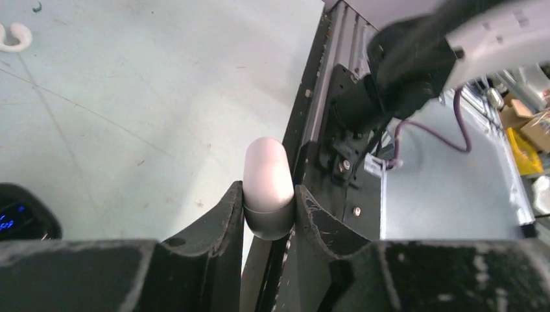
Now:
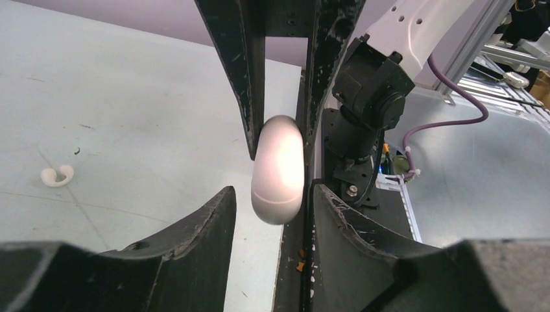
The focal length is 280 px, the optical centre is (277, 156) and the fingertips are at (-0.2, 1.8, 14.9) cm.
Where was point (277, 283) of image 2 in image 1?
[251, 246]
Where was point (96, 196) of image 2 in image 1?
[62, 83]
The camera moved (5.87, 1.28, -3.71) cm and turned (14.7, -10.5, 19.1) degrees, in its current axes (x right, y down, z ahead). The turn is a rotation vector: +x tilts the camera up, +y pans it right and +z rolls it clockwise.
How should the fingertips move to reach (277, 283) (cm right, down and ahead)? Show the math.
In image 1: (251, 246)
Lens distortion: small
Without the rotation = (251, 246) rotated by (-14.7, 10.5, -19.1) degrees = (350, 330)
Parallax in x = 350 - 277 = 73 px
Pixels from centre = 350 - 277 = 73 px
Depth = (focal length · move right - pixels from centre · move ahead) / parallax = (280 · 5.87 - 73 · (-3.71)) / 73 = (1643.6 - (-270.83)) / 73 = 1914.43 / 73 = 26.2 cm
Right of the camera ≈ 0.1 cm
Down from the camera ≈ 12.0 cm
From the fingertips = (right, down, depth) - fingertips = (0.1, 12.0, 26.2) - (-0.2, 1.8, 14.9) = (0.3, 10.2, 11.3) cm
Would closing now pinch that exact spot? no
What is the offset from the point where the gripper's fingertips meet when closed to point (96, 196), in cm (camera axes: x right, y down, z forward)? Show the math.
In image 1: (62, 83)
Lens distortion: small
Without the rotation = (62, 83) rotated by (-14.7, 10.5, -19.1) degrees = (135, 217)
Parallax in x = 135 - 96 = 39 px
Pixels from centre = 135 - 277 = -142 px
Depth = (focal length · move right - pixels from centre · move ahead) / parallax = (280 · 5.87 - (-142) · (-3.71)) / 39 = (1643.6 - 526.82) / 39 = 1116.78 / 39 = 28.6 cm
Right of the camera ≈ -18.7 cm
Down from the camera ≈ 4.1 cm
From the fingertips = (right, down, depth) - fingertips = (-18.7, 4.1, 28.6) - (-0.2, 1.8, 14.9) = (-18.5, 2.3, 13.7) cm
Would closing now pinch that exact spot? no
